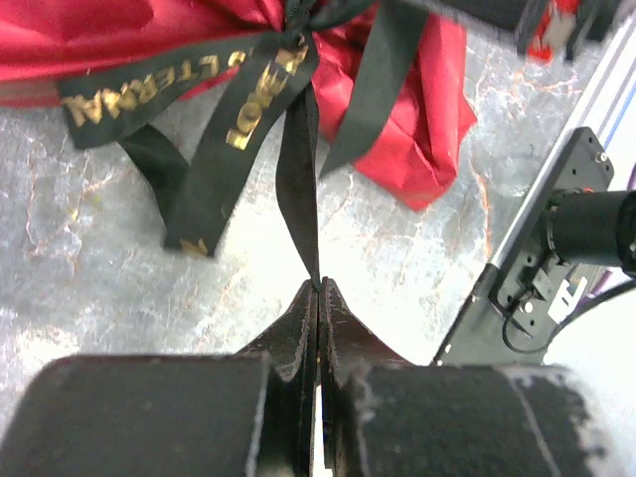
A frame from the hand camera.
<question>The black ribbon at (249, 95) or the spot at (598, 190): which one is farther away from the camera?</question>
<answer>spot at (598, 190)</answer>
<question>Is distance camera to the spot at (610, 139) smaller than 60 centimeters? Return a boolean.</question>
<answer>True</answer>
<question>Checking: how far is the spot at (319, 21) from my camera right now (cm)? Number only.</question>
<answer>18.6</answer>
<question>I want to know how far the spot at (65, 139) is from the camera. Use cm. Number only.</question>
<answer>18.6</answer>
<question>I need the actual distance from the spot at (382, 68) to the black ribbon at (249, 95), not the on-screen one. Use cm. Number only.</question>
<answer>6.8</answer>
